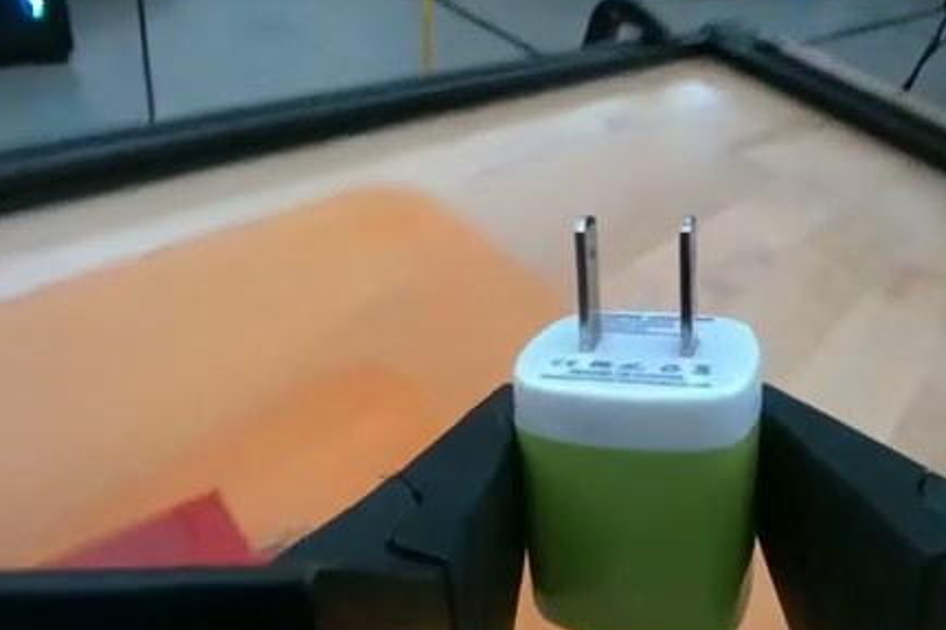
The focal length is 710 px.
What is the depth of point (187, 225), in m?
0.296
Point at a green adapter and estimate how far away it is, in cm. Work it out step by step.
Position in the image: (637, 475)
Opposite edges: (517, 429), (759, 435)
Apparent size = √((759 - 517)² + (435 - 429)²) = 242 px
Physical size ≈ 2.9 cm
Depth = focal length · physical size / apparent size = 710 · 2.9 / 242 = 8.5 cm
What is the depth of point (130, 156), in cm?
30.3
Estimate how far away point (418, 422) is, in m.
0.243
